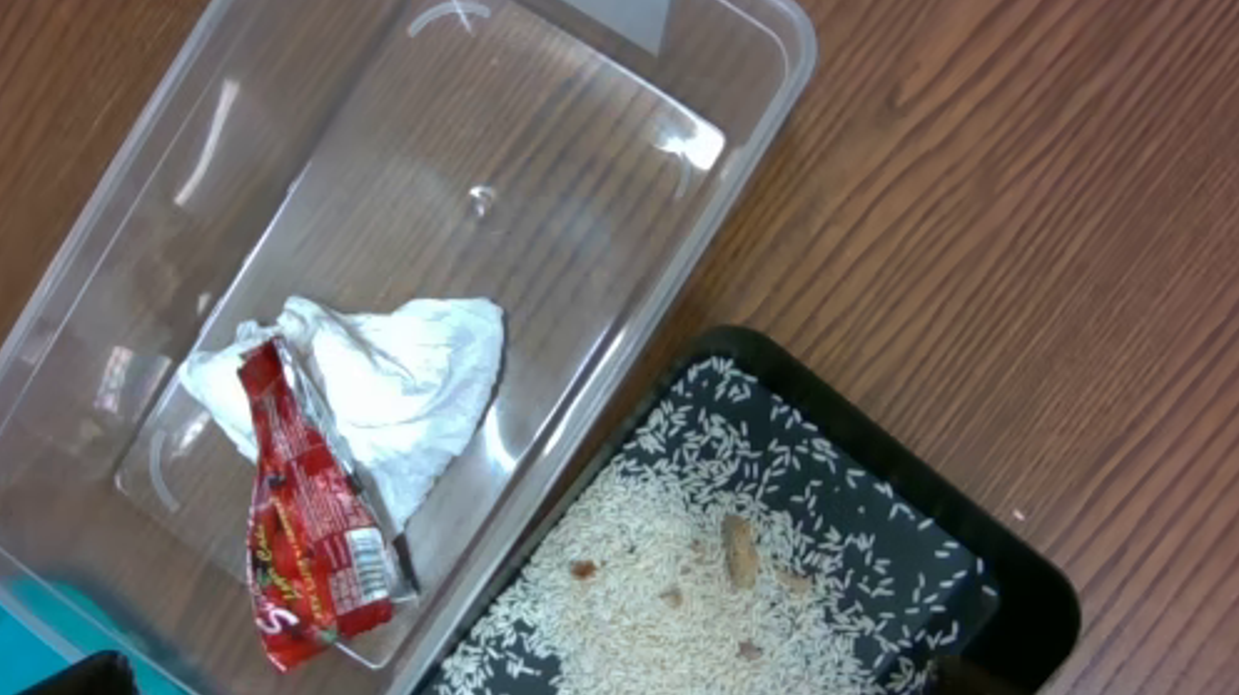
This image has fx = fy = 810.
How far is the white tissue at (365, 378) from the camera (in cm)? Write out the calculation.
Actual span ≈ 11.2 cm
Edge pixels: (247, 321), (471, 429)
Apparent span = √((471 − 247)² + (429 − 321)²) = 249 px
Depth = focal length × actual span / apparent span = 810 × 11.2 / 249 = 36.4 cm
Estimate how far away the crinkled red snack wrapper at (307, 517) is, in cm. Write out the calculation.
Actual span ≈ 12.9 cm
Edge pixels: (264, 344), (337, 639)
Apparent span = √((337 − 264)² + (639 − 344)²) = 304 px
Depth = focal length × actual span / apparent span = 810 × 12.9 / 304 = 34.4 cm
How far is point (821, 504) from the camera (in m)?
0.348
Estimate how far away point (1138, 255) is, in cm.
33.9
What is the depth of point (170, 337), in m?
0.366
